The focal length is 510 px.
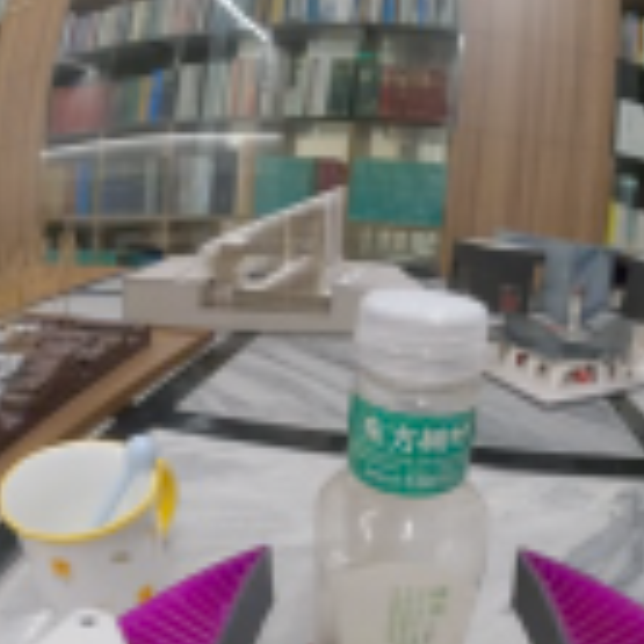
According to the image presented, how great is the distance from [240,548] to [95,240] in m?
2.642

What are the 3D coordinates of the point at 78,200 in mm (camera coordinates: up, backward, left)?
(696, -2556, 1384)

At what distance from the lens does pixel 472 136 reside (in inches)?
82.99

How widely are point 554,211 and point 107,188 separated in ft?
7.414

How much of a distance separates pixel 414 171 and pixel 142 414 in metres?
1.953

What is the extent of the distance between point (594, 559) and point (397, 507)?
27.2 centimetres

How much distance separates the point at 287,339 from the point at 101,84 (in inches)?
93.73

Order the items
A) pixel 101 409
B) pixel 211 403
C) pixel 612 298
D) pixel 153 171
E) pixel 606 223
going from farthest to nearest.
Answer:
1. pixel 153 171
2. pixel 606 223
3. pixel 612 298
4. pixel 211 403
5. pixel 101 409

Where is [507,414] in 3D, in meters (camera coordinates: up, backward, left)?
(-0.111, -0.578, -0.223)

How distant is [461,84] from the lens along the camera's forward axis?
2066 millimetres

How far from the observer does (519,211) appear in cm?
213.3

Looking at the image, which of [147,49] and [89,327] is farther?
[147,49]

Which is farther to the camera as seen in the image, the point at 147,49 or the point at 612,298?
the point at 147,49

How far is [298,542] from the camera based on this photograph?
0.343m

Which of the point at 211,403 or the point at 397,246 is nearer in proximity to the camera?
the point at 211,403

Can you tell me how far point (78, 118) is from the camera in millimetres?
2455

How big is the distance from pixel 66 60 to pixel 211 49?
98.4cm

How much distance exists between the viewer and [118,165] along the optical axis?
247.4 centimetres

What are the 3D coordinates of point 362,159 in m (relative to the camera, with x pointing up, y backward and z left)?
(0.749, -2.250, -0.169)

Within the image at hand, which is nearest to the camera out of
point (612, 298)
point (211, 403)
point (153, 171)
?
point (211, 403)

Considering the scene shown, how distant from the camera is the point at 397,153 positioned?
2216mm

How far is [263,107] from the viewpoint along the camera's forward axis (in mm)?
2279

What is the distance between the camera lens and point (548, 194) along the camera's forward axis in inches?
82.21
